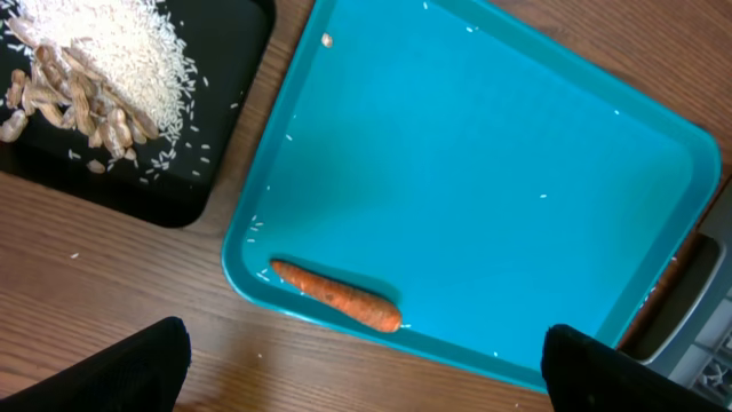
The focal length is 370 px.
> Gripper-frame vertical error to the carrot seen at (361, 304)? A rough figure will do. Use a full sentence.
The gripper's vertical error to the carrot seen at (361, 304), expressed in its own frame, is 15 cm down.
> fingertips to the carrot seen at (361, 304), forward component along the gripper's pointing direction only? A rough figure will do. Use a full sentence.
The remaining forward travel before the fingers are even with the carrot seen at (361, 304) is 19 cm.
